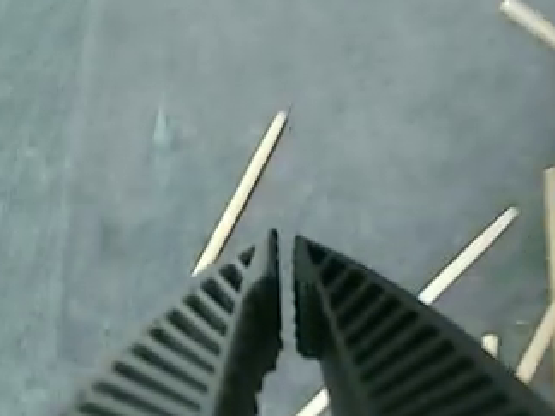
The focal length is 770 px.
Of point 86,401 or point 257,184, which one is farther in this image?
point 257,184

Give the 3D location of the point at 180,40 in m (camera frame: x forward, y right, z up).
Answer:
(0.350, -0.044, 0.076)

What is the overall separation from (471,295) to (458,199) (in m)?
0.039

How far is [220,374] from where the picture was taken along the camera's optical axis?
0.322ft

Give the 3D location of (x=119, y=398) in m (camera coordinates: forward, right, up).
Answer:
(0.097, -0.019, -0.022)

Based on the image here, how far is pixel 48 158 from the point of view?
1.142ft

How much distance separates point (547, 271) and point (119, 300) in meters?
0.173

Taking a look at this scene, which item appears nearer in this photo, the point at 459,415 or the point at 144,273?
the point at 459,415

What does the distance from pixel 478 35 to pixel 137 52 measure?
6.03 inches

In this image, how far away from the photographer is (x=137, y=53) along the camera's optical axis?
1.155 feet

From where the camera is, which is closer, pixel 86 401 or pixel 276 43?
pixel 86 401

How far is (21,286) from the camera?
33.7 centimetres

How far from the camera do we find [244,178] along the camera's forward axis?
32.8cm

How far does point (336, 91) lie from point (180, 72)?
7.1cm

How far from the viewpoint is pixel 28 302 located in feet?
1.099

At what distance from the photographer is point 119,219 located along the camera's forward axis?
336 mm

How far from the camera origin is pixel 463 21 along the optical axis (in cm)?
32.9

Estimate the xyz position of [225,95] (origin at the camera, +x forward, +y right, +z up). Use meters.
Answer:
(0.340, -0.023, 0.050)

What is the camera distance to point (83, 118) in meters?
0.349

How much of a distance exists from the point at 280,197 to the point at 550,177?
112 millimetres

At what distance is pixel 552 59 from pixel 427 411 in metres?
0.262
